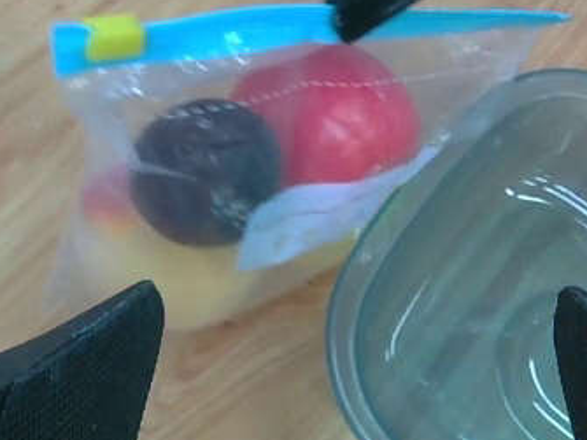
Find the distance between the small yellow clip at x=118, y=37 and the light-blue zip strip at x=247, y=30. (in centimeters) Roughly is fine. ~4 centimeters.
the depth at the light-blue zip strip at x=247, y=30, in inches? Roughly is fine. ~8 inches.
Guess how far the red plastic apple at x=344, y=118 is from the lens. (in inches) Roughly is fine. ~10 inches.
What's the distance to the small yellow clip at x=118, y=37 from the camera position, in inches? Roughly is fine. ~7 inches.
